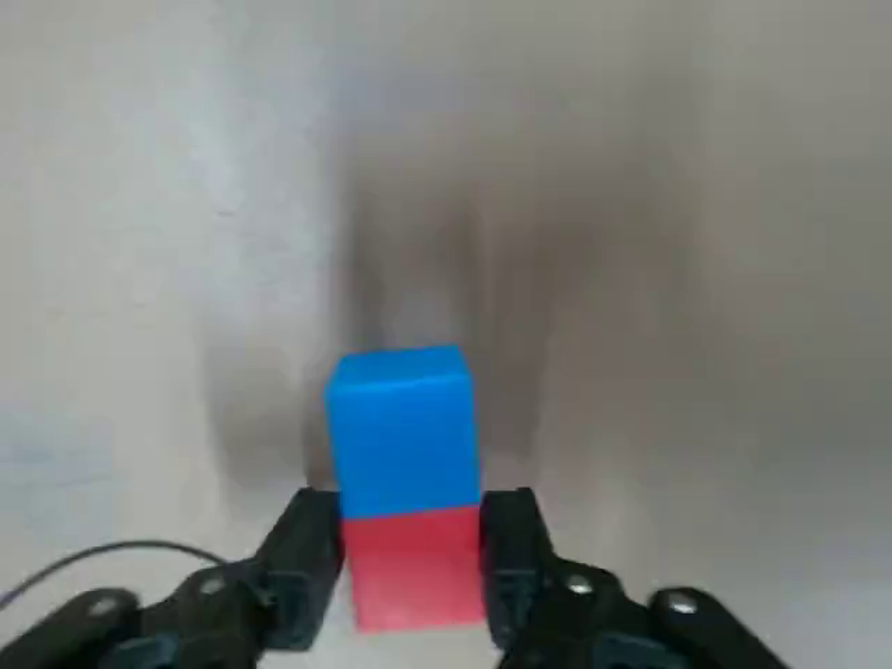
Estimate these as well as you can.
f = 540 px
**Question:** Could a parallel gripper set to 2 centimeters close around the blue block at [404, 439]? (Y/N)
**Answer:** N

**Question:** Tell me how far into the scene the blue block at [404, 439] sits, measured from the camera. Measure in centimetres. Roughly is fine.
**Answer:** 13 centimeters

**Question:** What distance separates the red block at [416, 580] from the camera, in centimetres? Roughly is fine.
**Answer:** 14 centimeters

